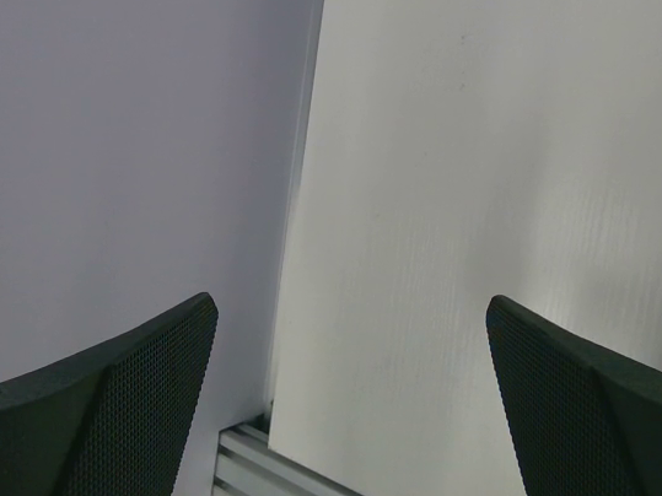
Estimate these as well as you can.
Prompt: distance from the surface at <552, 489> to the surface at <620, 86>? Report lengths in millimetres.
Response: It's about 232 millimetres.

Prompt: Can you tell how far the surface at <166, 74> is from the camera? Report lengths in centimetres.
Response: Around 32.2 centimetres.

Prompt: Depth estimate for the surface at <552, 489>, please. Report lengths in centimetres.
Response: Depth: 10.0 centimetres.

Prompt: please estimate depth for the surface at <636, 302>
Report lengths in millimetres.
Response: Roughly 246 millimetres from the viewpoint.

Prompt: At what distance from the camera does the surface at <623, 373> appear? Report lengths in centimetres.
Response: The surface at <623, 373> sits about 8.3 centimetres away.

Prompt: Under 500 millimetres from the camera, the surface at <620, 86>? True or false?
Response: True

